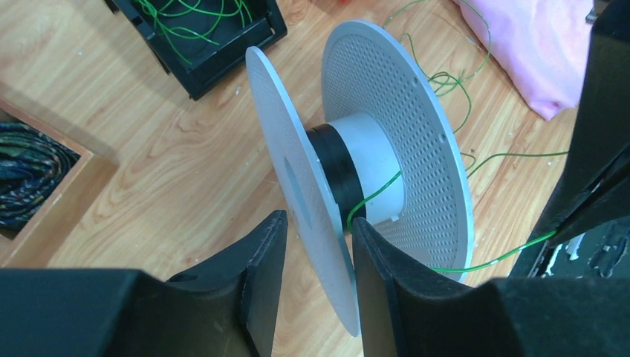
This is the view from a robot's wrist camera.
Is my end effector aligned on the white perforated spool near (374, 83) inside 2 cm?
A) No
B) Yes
A
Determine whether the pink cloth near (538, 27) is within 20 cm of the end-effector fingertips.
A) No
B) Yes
A
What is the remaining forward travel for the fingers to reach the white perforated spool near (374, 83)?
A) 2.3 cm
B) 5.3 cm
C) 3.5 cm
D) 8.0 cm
D
